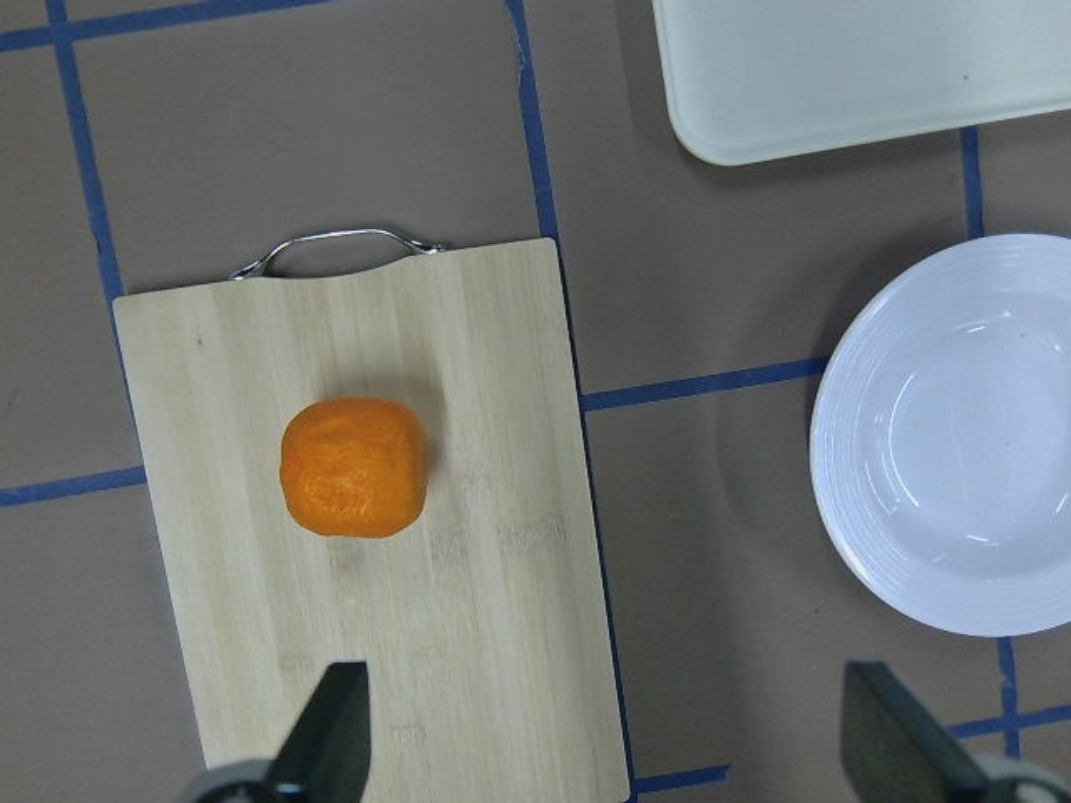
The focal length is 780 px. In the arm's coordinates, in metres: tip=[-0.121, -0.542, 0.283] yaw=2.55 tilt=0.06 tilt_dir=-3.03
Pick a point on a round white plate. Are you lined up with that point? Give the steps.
Round white plate: pixel (942, 419)
Spot straight below the gripper: (545, 468)
Gap right in the image ~ 0.231 m
Gap up in the image ~ 0.020 m
Image right, in the arm's axes = (cos(yaw), sin(yaw)) = (cos(2.55), sin(2.55)) = (-0.830, 0.558)
Image up, in the arm's axes = (-sin(yaw), cos(yaw)) = (-0.558, -0.830)
Move = gap right * image right + gap up * image up = 0.231 * (-0.830, 0.558) + 0.020 * (-0.558, -0.830) = (-0.203, 0.112) m
Goal = tip + move = (-0.121, -0.542) + (-0.203, 0.112) = (-0.324, -0.430) m
Length of the move = sqrt((-0.203)**2 + 0.112**2) = 0.232 m
Lined up (within 0.02 m)? 0.232 >= 0.02, so no
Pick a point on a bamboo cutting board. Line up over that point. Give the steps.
Bamboo cutting board: pixel (474, 611)
Spot straight below the gripper: (545, 468)
Gap right in the image ~ -0.044 m
Gap up in the image ~ -0.082 m
Image right, in the arm's axes = (cos(yaw), sin(yaw)) = (cos(2.55), sin(2.55)) = (-0.830, 0.558)
Image up, in the arm's axes = (-sin(yaw), cos(yaw)) = (-0.558, -0.830)
Move = gap right * image right + gap up * image up = -0.044 * (-0.830, 0.558) + (-0.082) * (-0.558, -0.830) = (0.082, 0.044) m
Goal = tip + move = (-0.121, -0.542) + (0.082, 0.044) = (-0.039, -0.498) m
Length of the move = sqrt(0.082**2 + 0.044**2) = 0.093 m
Lined up before moving (within 0.02 m)? 0.093 >= 0.02, so no
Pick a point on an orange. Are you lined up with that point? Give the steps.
Orange: pixel (355, 452)
Spot straight below the gripper: (545, 468)
Gap right in the image ~ -0.092 m
Gap up in the image ~ 0.021 m
Image right, in the arm's axes = (cos(yaw), sin(yaw)) = (cos(2.55), sin(2.55)) = (-0.830, 0.558)
Image up, in the arm's axes = (-sin(yaw), cos(yaw)) = (-0.558, -0.830)
Move = gap right * image right + gap up * image up = -0.092 * (-0.830, 0.558) + 0.021 * (-0.558, -0.830) = (0.065, -0.069) m
Goal = tip + move = (-0.121, -0.542) + (0.065, -0.069) = (-0.056, -0.611) m
Length of the move = sqrt(0.065**2 + (-0.069)**2) = 0.095 m
Lined up (within 0.02 m)? 0.095 >= 0.02, so no
